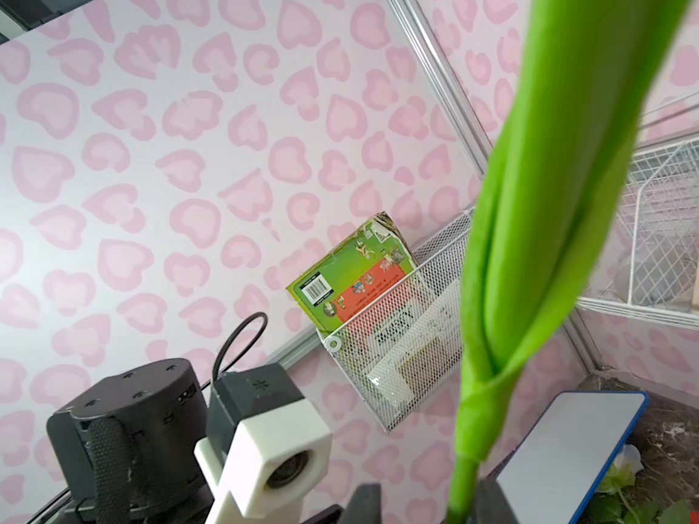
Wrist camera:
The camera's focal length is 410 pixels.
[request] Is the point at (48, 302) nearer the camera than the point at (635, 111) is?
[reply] No.
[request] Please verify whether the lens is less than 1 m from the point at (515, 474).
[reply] Yes.
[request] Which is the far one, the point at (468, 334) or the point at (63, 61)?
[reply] The point at (63, 61).
